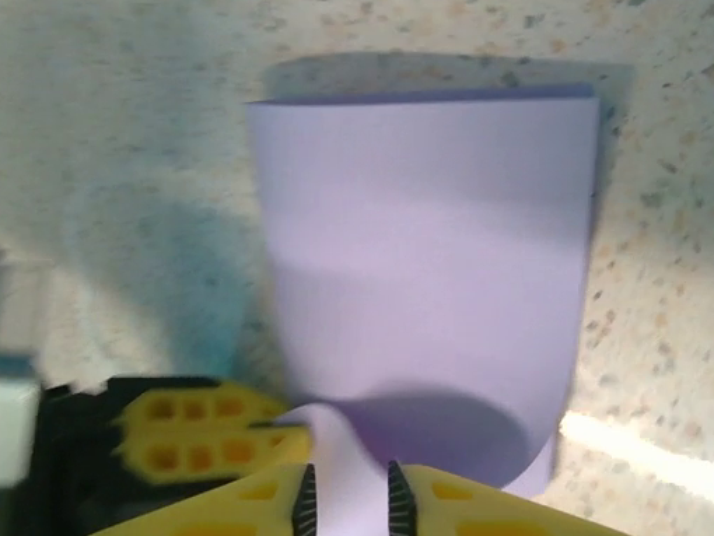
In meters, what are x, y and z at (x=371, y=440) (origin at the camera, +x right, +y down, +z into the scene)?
(0.005, 0.058, 0.182)

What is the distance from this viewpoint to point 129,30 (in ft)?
0.676

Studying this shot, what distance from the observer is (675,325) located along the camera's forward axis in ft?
0.388

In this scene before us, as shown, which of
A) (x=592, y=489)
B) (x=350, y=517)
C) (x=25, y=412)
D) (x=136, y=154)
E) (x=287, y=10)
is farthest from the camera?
(x=136, y=154)

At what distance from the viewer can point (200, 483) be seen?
0.161 m

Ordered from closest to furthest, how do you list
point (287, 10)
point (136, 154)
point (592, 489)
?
1. point (592, 489)
2. point (287, 10)
3. point (136, 154)

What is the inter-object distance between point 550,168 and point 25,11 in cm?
25.0

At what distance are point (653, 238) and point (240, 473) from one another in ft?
0.433

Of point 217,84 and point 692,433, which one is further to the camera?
point 217,84

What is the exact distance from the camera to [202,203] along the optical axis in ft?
0.675

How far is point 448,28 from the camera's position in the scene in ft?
0.434

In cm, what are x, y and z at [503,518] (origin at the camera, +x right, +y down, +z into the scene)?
(1.9, 3.2, 6.9)

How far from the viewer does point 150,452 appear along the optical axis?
166mm

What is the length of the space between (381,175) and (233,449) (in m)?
0.101

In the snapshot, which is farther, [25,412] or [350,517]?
[350,517]

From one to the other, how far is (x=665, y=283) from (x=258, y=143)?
0.123 meters

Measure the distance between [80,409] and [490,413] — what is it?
0.129 meters

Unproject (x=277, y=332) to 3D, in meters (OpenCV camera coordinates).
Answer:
(-0.029, 0.023, 0.198)

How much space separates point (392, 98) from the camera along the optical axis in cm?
14.6

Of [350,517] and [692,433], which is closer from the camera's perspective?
[692,433]

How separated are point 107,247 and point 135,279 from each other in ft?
0.080

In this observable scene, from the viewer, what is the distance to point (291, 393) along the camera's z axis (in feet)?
0.663

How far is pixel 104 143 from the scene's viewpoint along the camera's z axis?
23.7 cm
